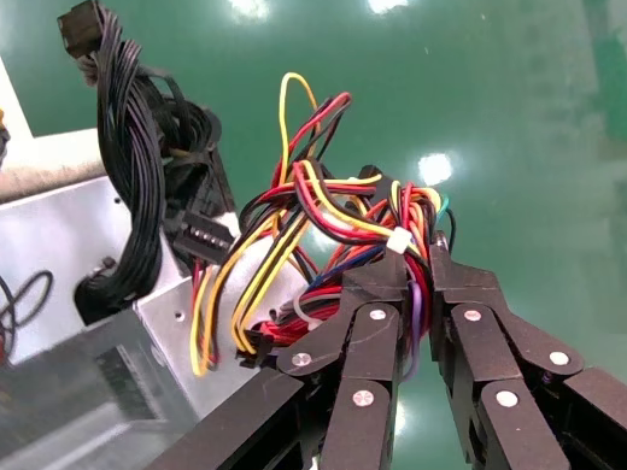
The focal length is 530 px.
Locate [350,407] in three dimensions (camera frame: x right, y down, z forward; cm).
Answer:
(0.6, 2.9, 8.6)

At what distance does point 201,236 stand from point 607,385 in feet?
0.938

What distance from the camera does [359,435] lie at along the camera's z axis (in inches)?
3.15

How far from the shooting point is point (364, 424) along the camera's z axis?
0.082 metres

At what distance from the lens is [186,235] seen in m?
0.338

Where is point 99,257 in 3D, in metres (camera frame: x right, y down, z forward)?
(-0.097, 0.010, 0.256)

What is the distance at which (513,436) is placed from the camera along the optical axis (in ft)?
0.250

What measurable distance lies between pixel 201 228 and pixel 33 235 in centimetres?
12.0

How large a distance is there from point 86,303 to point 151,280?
29mm

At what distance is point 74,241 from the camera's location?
248 millimetres

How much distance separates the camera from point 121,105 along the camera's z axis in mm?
241

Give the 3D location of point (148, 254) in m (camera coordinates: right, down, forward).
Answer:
(-0.073, 0.009, 0.246)

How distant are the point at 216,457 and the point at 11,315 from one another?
0.597 feet

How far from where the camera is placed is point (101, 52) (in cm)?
24.1

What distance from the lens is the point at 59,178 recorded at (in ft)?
0.900

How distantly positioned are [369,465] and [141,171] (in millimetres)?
197

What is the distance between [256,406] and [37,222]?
0.607 ft

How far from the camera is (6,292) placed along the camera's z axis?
226 millimetres
